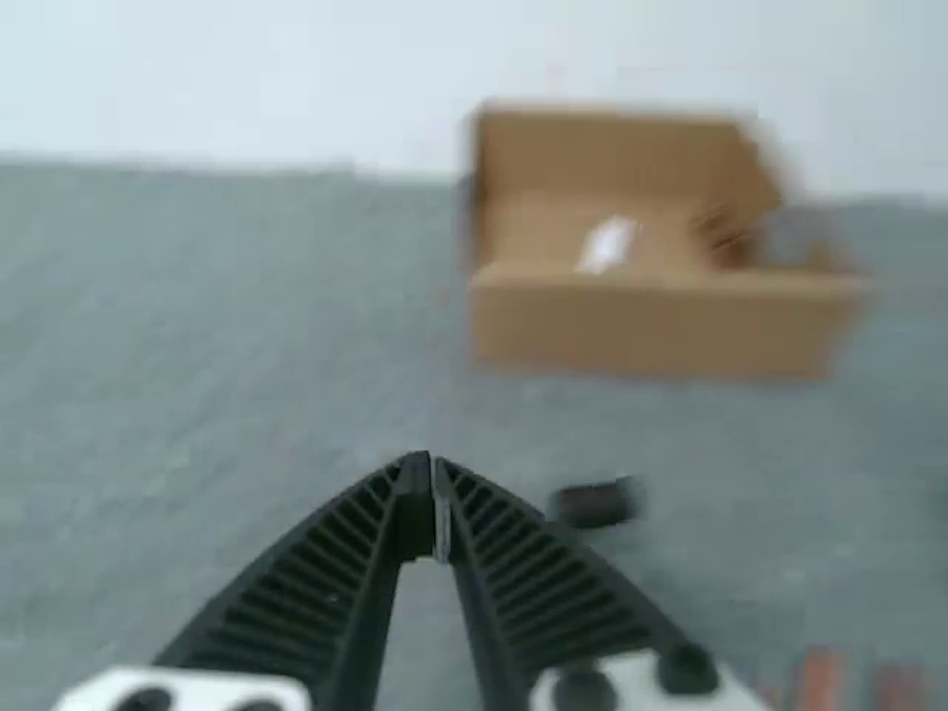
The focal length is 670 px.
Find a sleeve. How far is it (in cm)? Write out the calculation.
Pixel: (591, 504)
Endpoints: (590, 483), (598, 527)
Size in pixels = √((598 - 590)² + (527 - 483)²) = 45 px
Actual size ≈ 1.8 cm
Distance = focal length · actual size / size in pixels = 670 · 1.8 / 45 = 26.8 cm
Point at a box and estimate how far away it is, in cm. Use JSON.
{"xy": [652, 319], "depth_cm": 32.6}
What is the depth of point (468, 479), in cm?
12.1
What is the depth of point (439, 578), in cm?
26.8
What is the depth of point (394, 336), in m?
0.364
